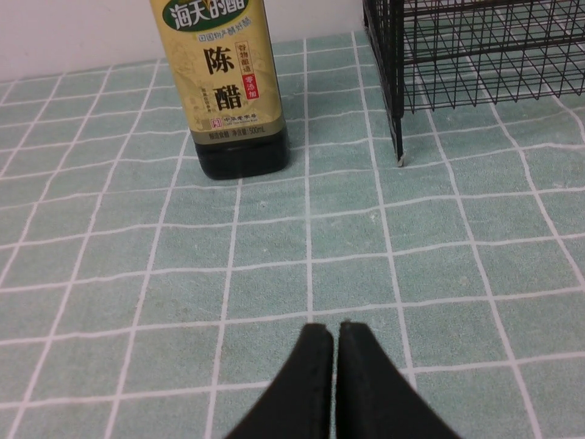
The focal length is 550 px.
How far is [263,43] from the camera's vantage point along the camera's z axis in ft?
1.079

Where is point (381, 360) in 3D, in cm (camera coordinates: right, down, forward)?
(1.6, 2.5, 9.6)

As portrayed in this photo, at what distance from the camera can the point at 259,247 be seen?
33.1cm

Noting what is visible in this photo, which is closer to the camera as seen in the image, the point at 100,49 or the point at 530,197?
the point at 530,197

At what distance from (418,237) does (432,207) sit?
0.092 ft

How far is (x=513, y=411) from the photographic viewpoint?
0.770ft

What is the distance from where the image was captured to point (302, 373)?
0.091 metres

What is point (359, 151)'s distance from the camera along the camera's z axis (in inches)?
15.35

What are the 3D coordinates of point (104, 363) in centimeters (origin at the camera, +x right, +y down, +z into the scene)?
(-9.5, 7.3, 28.4)

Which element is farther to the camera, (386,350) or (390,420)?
(386,350)

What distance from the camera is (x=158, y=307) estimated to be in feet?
1.007

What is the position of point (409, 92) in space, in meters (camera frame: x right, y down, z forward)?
(0.093, -0.101, 0.436)

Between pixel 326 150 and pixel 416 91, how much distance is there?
9.9cm

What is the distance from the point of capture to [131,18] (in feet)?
1.724

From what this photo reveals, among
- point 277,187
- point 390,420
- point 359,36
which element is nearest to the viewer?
point 390,420

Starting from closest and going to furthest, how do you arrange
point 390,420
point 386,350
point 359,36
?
point 390,420, point 386,350, point 359,36

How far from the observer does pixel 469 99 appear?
0.419 metres

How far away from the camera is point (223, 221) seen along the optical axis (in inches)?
13.93

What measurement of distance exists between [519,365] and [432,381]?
41 millimetres

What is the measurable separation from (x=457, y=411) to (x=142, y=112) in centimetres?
35.2

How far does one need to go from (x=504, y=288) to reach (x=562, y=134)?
151 millimetres

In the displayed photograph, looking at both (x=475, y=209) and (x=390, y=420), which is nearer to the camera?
(x=390, y=420)

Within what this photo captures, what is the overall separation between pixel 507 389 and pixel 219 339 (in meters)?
0.141
